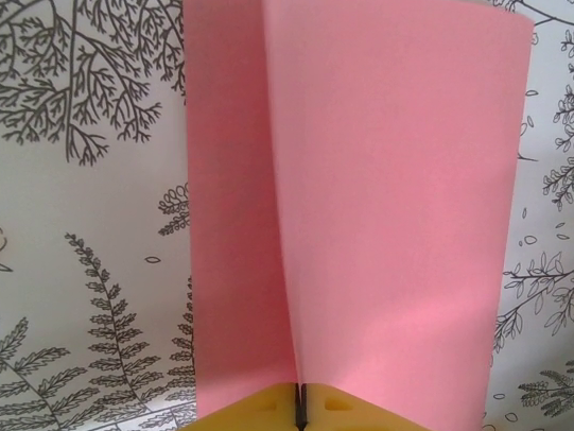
[INFO] Hand cam up/down from the tool axis for the paper near (396,210): up
[INFO] L/R offset from the jaws to the paper near (396,210) (mm): 26 right
[INFO] the paper near (396,210) depth along approach from the fingertips (mm): 37
